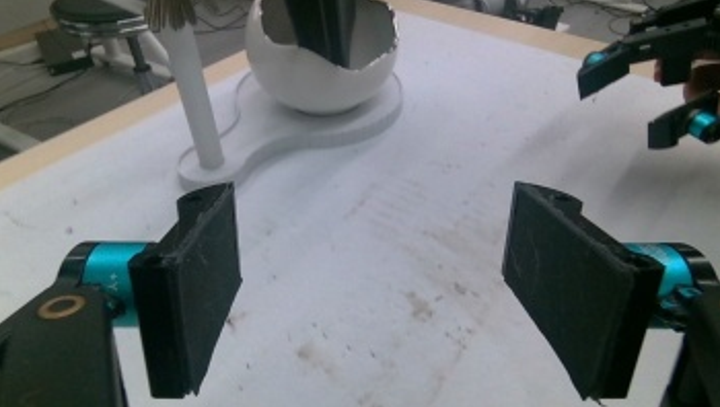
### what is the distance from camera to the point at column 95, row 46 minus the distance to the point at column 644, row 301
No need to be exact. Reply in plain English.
My estimate is 74 inches.

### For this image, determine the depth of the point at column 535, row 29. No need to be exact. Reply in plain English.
The depth is 25 inches.

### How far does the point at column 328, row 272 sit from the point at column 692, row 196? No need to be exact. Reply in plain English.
It comes to 11 inches.

